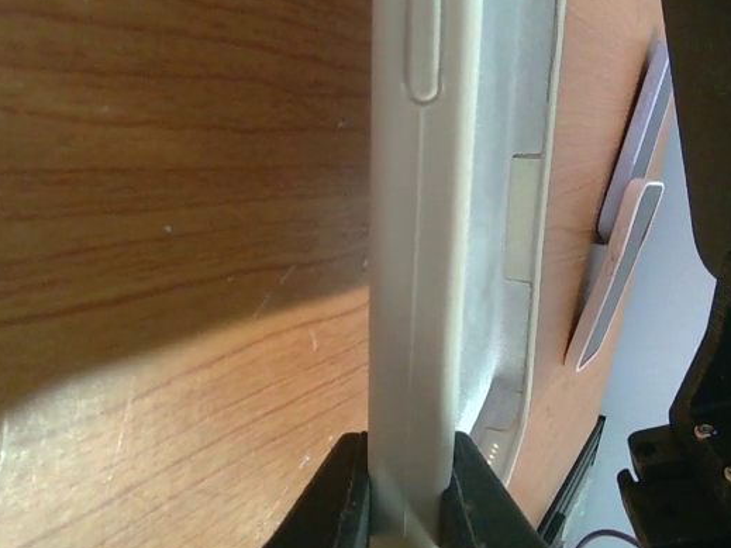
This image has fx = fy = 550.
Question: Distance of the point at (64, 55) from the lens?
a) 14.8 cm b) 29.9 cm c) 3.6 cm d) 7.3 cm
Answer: d

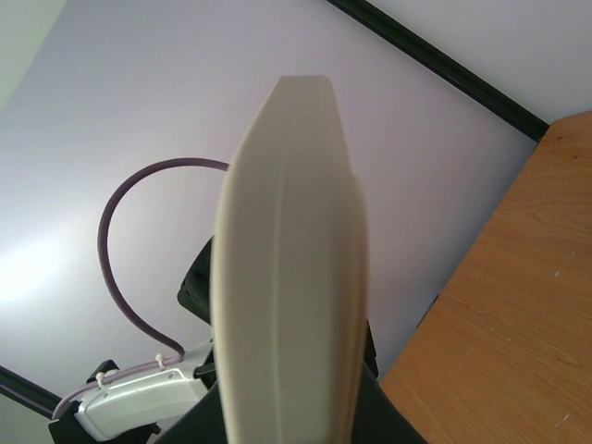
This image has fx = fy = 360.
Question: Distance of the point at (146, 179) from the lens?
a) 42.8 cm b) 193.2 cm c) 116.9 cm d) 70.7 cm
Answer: d

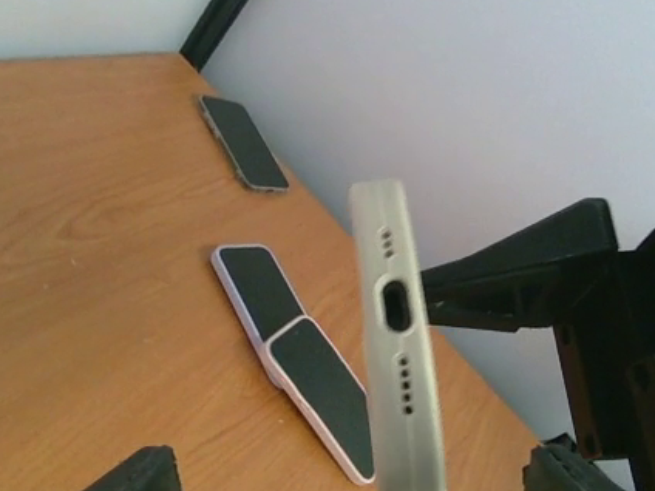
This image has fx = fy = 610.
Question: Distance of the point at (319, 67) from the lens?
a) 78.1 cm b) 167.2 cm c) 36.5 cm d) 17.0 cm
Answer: a

